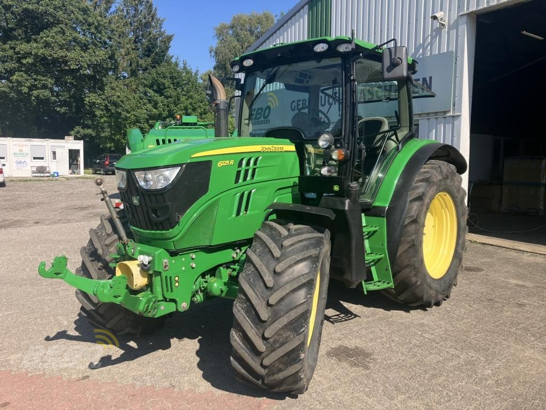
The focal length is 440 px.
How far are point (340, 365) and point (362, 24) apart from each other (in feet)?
26.4

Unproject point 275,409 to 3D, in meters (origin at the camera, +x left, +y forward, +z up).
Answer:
(-0.02, 2.76, -1.28)

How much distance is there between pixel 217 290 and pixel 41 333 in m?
1.95

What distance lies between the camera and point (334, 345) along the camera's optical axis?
362 centimetres

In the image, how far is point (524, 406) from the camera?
278 cm

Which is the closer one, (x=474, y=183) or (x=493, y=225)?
(x=493, y=225)

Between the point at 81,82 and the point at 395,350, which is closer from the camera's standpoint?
the point at 395,350

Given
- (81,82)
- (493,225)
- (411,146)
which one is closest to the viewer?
(411,146)

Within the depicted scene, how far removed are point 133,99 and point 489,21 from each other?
3054cm

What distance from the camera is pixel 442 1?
25.6ft

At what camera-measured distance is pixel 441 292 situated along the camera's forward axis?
4.39m

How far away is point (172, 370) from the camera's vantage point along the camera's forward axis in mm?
3252

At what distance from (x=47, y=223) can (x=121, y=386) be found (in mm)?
8614

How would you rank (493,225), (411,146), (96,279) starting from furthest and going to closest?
(493,225)
(411,146)
(96,279)

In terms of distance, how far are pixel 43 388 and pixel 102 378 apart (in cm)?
38

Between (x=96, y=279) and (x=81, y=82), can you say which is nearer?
(x=96, y=279)

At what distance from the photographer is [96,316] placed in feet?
11.8

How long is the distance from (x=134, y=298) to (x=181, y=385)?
0.72 m

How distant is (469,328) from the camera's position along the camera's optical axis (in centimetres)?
396

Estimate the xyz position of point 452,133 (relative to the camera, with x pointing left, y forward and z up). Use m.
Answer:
(-3.19, 7.82, 1.27)

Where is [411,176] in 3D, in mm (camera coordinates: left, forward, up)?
(-1272, 4047, 257)

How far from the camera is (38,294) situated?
16.6ft

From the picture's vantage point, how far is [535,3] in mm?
7605
